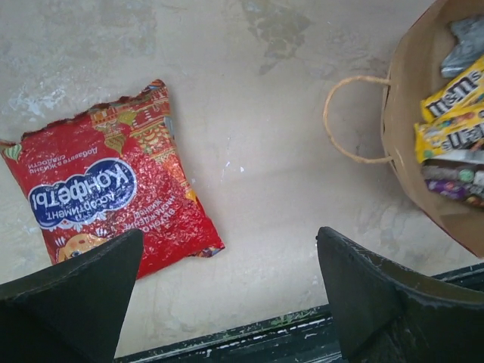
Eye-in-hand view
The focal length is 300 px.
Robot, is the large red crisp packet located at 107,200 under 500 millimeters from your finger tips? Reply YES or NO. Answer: YES
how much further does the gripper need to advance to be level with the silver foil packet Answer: 277 millimeters
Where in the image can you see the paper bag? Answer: 401,99
